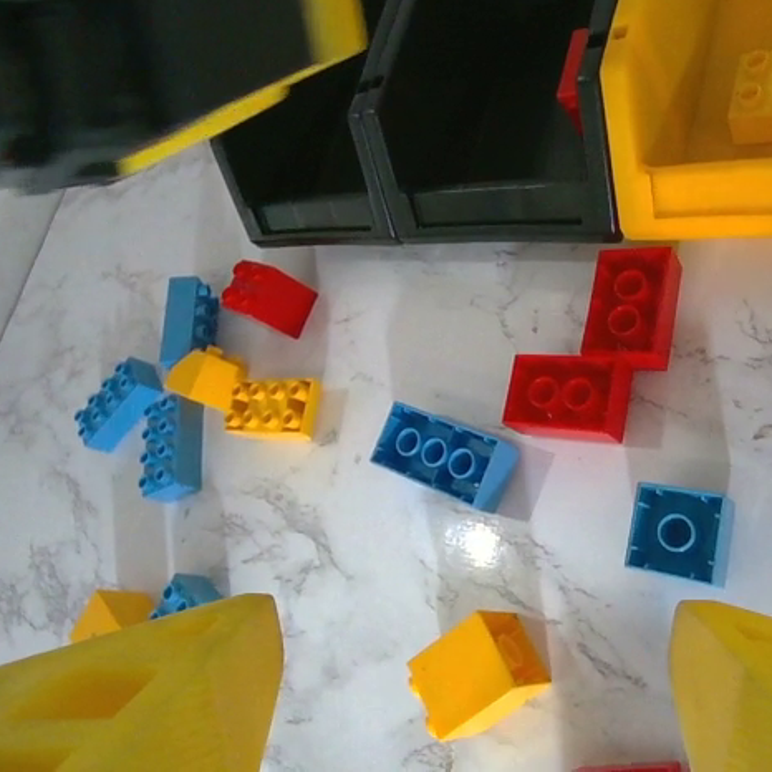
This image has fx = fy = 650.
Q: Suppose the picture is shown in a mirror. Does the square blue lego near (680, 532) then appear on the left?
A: Yes.
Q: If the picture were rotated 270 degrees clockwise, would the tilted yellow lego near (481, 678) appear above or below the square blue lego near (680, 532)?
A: Below.
